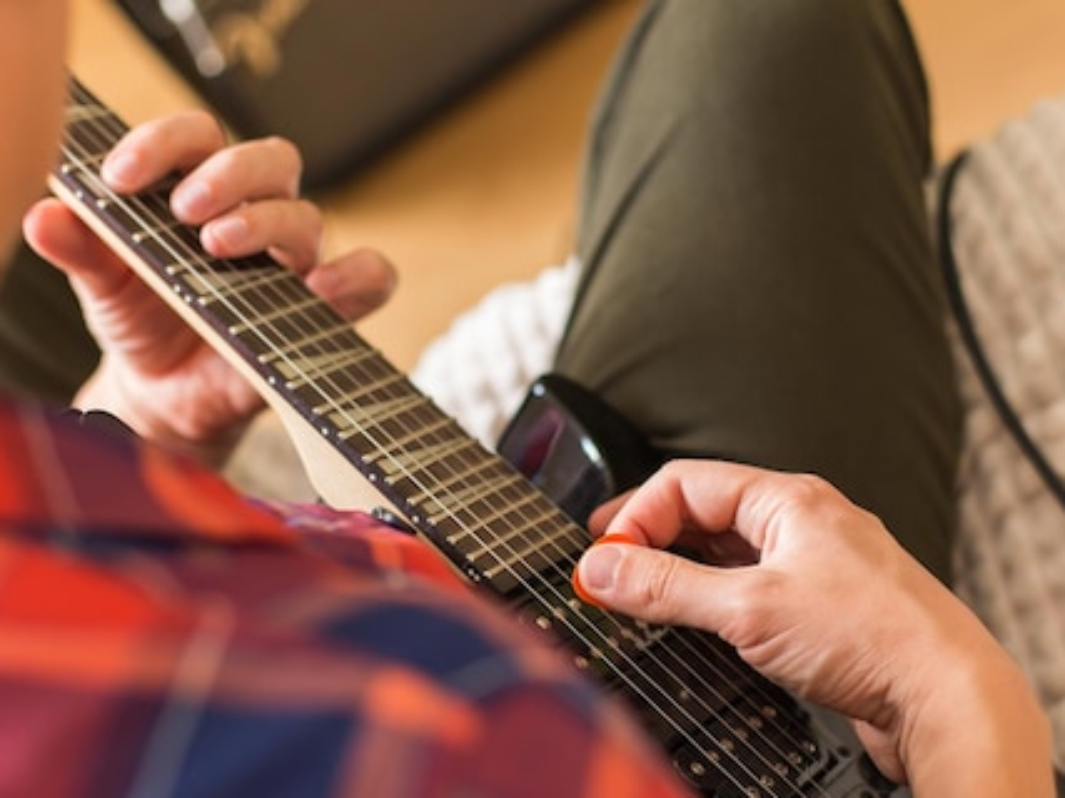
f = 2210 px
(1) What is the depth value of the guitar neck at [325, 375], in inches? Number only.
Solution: 43.8
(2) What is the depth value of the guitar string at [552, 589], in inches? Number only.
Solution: 41.7
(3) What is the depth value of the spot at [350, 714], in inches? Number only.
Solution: 27.4
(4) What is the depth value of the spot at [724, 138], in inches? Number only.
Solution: 48.8
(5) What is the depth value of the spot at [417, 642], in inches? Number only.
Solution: 28.3
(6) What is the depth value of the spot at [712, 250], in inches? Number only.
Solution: 47.8
